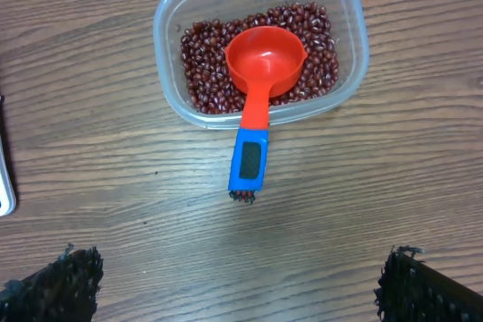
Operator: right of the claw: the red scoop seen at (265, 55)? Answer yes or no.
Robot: Yes.
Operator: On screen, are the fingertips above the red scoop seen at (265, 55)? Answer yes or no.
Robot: No.
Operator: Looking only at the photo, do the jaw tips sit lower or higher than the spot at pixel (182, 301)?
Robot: Higher.
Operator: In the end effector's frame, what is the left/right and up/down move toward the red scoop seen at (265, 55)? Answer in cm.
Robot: Right: 1.7 cm, then up: 4.7 cm.
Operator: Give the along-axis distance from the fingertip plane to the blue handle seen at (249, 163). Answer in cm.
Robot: Approximately 10.6 cm.
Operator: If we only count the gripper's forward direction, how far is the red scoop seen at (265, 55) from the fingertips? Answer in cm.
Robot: Approximately 20.8 cm.
